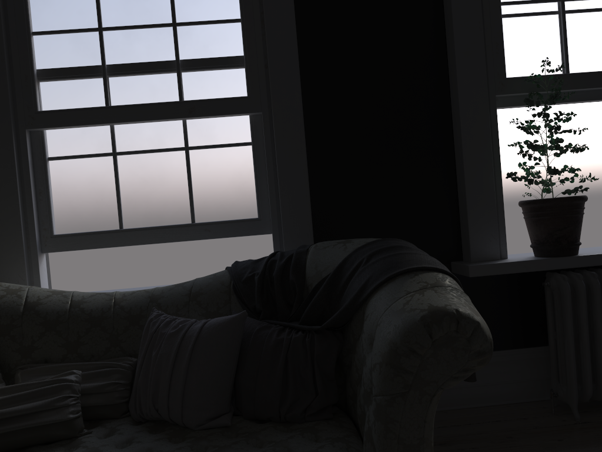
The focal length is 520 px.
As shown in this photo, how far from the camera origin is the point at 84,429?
2131 mm

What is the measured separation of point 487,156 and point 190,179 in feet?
5.86

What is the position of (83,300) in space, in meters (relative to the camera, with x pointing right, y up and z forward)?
(-1.08, -0.32, 2.58)

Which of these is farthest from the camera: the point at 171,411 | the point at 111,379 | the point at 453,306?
the point at 111,379

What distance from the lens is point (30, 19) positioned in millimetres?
3013

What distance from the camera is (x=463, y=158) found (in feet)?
10.2

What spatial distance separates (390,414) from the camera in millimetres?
1567

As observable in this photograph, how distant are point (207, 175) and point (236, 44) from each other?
0.79 m

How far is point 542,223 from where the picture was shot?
302 centimetres

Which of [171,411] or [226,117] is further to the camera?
[226,117]

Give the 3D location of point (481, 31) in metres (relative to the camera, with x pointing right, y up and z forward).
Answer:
(1.07, 1.22, 3.10)

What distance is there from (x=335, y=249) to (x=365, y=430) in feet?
2.83

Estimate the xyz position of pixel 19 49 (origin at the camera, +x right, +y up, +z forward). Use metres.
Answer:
(-1.62, 1.07, 2.99)

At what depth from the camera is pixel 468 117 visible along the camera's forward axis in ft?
10.2

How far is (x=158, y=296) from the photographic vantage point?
102 inches

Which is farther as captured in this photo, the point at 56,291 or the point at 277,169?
the point at 277,169

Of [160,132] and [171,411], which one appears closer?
[171,411]

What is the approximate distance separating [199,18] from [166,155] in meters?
0.83

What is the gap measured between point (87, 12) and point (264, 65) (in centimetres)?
107

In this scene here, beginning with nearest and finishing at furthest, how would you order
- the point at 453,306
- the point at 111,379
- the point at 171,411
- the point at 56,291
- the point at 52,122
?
the point at 453,306 < the point at 171,411 < the point at 111,379 < the point at 56,291 < the point at 52,122

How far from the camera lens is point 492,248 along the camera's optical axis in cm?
313

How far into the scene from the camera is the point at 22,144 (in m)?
3.00

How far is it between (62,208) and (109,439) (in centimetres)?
159
